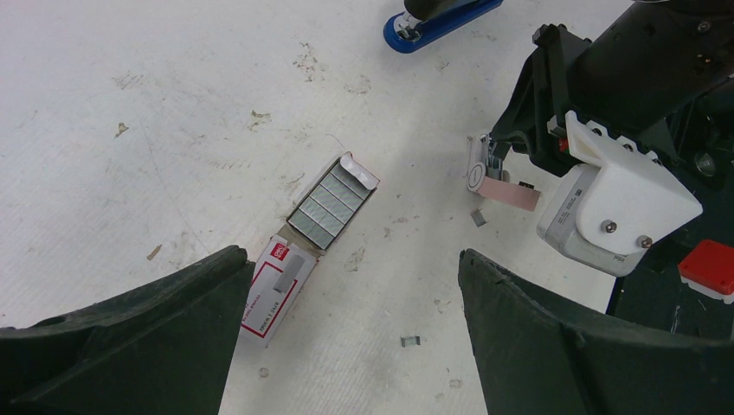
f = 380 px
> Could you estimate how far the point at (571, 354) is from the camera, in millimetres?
66 millimetres or so.
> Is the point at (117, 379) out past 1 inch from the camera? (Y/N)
Y
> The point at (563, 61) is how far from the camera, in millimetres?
Around 210 millimetres.
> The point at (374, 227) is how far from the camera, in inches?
Depth: 11.8 inches.
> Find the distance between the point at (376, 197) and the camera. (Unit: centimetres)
Estimated at 30.7 centimetres.
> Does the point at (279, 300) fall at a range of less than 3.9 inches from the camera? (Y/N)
N
